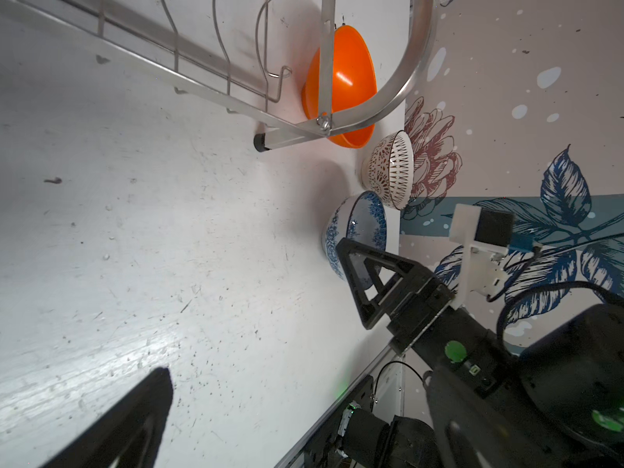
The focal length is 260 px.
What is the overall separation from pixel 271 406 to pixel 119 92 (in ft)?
1.007

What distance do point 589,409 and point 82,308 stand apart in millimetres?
298

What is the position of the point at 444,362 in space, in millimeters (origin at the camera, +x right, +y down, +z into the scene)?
(108, 97, 223)

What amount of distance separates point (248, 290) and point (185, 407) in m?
0.100

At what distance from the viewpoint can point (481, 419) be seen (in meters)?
0.073

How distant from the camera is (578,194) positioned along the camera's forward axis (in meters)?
0.483

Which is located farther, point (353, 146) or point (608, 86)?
point (608, 86)

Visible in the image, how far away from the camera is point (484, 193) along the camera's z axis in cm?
56.7

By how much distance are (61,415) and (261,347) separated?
0.159 meters

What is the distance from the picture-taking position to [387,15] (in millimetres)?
473

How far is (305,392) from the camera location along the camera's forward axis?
34.7cm

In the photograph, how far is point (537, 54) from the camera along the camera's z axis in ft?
1.645

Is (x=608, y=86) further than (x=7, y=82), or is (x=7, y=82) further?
(x=608, y=86)

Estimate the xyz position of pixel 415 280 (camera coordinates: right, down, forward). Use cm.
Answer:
(8.0, 3.3, 20.9)

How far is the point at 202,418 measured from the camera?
0.225 metres

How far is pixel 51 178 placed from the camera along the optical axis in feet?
0.443
